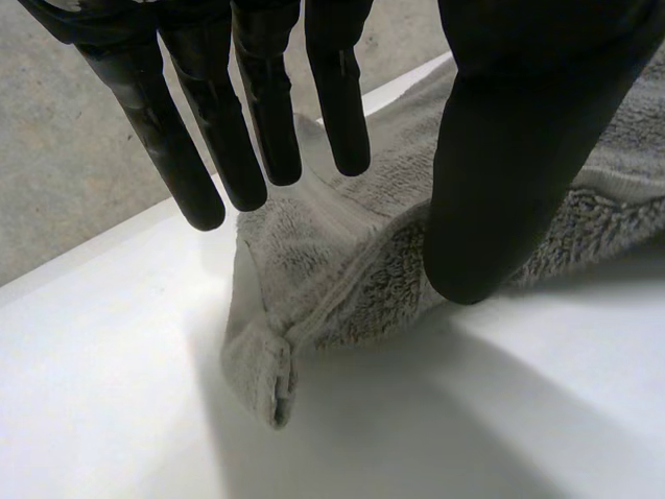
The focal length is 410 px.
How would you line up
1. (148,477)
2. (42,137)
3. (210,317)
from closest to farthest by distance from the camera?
(148,477) → (210,317) → (42,137)

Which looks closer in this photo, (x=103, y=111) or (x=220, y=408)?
(x=220, y=408)

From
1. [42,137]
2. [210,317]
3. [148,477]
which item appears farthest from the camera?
[42,137]

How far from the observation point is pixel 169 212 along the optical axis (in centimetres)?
57.3

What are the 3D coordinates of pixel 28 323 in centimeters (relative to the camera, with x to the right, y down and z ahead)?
(-32.7, 7.9, 43.7)

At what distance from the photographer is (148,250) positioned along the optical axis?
0.498 metres

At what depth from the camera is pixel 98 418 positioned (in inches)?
11.92

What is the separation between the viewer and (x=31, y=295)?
0.492 meters

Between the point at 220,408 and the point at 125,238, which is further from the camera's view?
the point at 125,238

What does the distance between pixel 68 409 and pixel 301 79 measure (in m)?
0.554

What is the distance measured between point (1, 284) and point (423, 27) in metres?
0.785

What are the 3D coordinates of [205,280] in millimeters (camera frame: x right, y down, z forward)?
(-126, 30, 404)

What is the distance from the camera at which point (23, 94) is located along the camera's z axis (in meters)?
0.522

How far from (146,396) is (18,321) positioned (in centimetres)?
25.2

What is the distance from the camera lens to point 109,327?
0.387m

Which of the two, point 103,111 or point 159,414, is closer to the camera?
point 159,414

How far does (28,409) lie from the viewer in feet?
1.073

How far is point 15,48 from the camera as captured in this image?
1.665 ft

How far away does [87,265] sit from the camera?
52.0 centimetres

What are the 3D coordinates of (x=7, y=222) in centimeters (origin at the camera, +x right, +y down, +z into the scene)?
(-43.8, -3.6, 54.9)

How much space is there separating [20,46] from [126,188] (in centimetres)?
20.6

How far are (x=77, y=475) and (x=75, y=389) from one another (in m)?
0.082

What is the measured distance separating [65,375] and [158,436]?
13.5 cm
